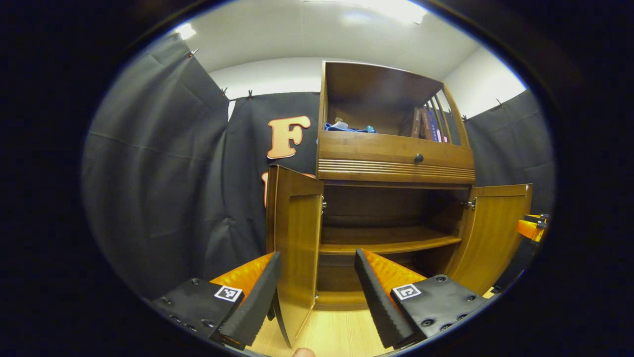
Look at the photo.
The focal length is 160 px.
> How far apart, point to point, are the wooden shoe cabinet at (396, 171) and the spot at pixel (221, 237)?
approximately 95.3 centimetres
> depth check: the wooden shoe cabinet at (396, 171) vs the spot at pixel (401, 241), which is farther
the spot at pixel (401, 241)
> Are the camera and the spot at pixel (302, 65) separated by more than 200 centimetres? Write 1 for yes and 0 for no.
0
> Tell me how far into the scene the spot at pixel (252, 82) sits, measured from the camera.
approximately 121.1 centimetres
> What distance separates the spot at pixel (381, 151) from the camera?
approximately 39.1 centimetres
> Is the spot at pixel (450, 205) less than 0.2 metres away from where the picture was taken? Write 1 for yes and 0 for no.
0
